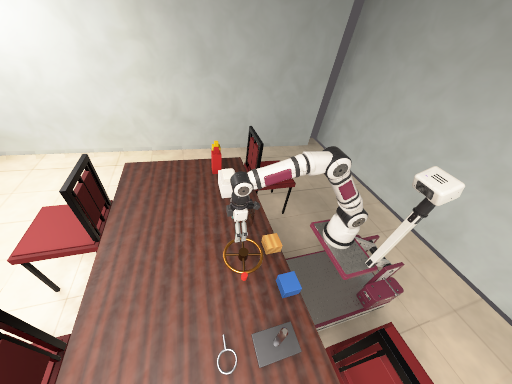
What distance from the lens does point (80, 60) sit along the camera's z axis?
7.366 feet

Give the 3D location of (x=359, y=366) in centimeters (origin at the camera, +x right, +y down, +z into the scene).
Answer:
(44.5, 75.1, 85.3)

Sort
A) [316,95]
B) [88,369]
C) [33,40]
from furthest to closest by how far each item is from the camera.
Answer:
[316,95]
[33,40]
[88,369]

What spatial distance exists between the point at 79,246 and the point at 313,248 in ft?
6.488

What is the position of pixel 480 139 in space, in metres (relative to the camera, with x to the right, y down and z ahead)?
(2.141, -0.501, 1.891)

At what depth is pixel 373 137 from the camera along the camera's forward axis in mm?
2978

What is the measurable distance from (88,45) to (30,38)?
49.2 centimetres

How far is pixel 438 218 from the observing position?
2284 mm

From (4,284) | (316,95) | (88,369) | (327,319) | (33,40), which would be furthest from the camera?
(316,95)

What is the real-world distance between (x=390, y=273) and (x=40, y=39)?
13.043ft

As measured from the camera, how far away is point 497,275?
1874 millimetres

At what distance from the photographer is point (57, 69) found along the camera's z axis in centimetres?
223.9

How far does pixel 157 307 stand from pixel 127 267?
265mm

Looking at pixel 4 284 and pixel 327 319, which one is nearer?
pixel 327 319

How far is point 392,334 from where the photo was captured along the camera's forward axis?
1133mm

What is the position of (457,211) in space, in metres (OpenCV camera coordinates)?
(2.147, 0.208, 2.112)

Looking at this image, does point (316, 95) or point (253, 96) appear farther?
point (316, 95)

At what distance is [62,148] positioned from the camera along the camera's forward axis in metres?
2.772

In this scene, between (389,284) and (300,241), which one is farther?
(300,241)

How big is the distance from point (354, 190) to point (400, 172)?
7.829 ft

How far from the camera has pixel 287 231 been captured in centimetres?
226.4

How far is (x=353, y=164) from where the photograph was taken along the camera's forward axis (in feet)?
11.143

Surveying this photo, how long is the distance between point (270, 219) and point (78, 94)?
2.809 meters
